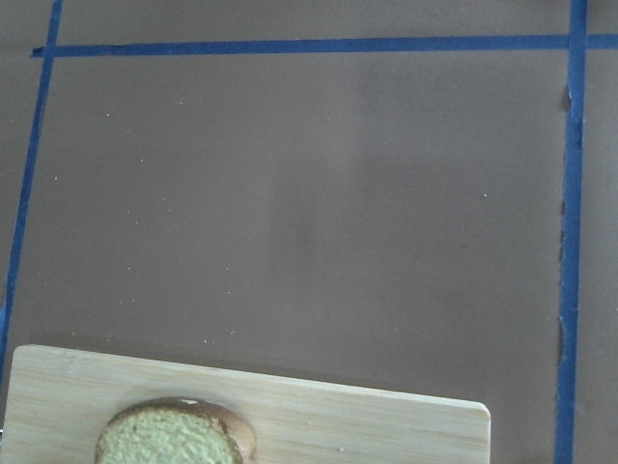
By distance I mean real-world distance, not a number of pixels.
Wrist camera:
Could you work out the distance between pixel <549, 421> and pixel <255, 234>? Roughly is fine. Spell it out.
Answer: Twenty-two centimetres
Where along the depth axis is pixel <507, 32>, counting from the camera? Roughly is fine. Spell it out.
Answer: Thirty centimetres
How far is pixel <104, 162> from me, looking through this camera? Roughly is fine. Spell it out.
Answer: Thirty-five centimetres
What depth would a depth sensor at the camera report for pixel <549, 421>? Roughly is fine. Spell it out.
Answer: Twenty-seven centimetres
